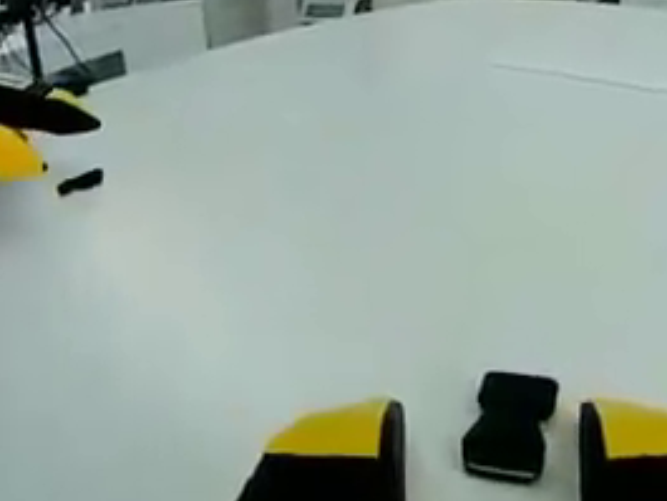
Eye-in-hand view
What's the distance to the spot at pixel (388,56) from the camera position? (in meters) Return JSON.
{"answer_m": 0.535}
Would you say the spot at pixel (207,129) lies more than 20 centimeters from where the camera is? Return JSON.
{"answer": true}
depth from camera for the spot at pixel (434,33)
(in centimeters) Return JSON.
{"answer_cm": 62.8}
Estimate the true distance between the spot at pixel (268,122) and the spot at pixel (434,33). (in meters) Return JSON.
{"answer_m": 0.348}
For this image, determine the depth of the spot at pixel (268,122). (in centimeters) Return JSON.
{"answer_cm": 38.6}
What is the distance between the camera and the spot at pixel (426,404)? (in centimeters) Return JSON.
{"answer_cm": 14.3}
